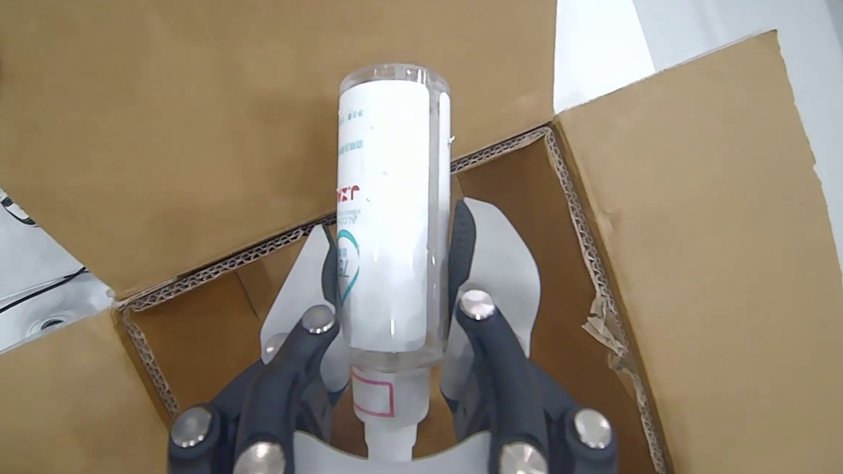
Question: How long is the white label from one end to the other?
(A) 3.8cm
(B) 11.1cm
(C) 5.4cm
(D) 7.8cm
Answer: (D)

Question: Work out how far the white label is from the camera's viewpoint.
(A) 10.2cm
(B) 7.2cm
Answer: (A)

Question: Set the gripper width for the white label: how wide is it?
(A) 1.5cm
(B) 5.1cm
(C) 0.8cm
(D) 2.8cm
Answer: (D)

